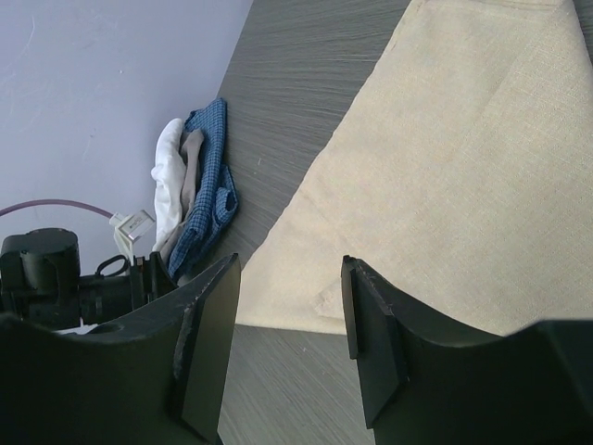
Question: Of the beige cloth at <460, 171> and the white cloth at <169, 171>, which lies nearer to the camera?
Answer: beige cloth

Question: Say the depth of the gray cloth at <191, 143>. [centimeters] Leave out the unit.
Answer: 60.4

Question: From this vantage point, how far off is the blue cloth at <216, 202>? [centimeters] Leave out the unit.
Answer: 54.2

